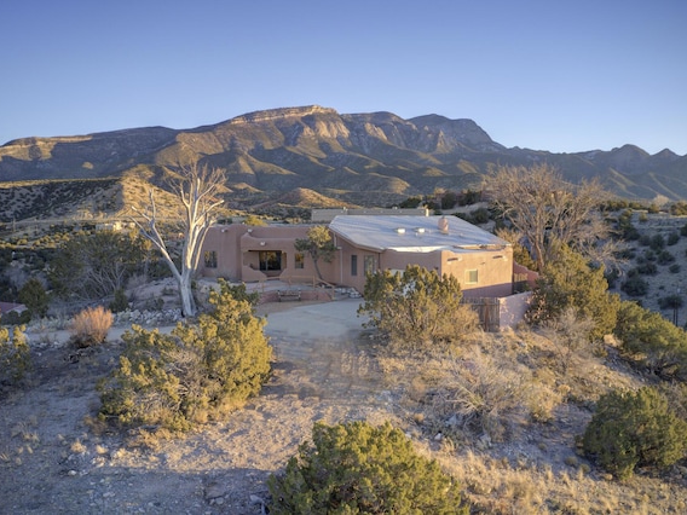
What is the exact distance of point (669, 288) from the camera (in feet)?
93.0

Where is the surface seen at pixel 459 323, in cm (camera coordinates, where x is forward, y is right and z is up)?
(1467, 327, -187)

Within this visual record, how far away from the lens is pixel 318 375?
1221 cm

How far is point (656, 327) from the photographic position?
16.8m

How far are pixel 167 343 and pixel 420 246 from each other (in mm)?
12720

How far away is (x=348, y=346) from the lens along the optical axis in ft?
46.9

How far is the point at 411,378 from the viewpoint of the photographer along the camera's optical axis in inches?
475

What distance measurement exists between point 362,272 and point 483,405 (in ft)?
40.1

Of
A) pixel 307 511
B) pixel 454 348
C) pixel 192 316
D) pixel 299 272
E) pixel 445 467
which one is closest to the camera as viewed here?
pixel 307 511

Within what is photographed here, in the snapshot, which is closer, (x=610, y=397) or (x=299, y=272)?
(x=610, y=397)

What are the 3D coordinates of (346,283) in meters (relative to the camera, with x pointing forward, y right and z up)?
(23.67, 0.14, -1.19)

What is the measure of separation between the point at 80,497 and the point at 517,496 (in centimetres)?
658

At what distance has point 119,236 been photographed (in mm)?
26747

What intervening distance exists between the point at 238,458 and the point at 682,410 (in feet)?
34.1

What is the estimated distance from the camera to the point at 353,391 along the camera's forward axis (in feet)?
37.0

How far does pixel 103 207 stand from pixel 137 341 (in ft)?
162

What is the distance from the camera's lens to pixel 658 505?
30.0 ft

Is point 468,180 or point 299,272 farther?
point 468,180

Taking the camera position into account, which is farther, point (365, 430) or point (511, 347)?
point (511, 347)

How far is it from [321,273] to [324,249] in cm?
179

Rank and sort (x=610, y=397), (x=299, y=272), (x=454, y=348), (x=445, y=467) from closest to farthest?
(x=445, y=467), (x=610, y=397), (x=454, y=348), (x=299, y=272)

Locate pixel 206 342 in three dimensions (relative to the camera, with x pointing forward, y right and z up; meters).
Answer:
(10.71, -2.85, -1.77)

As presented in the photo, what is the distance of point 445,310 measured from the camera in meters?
14.5
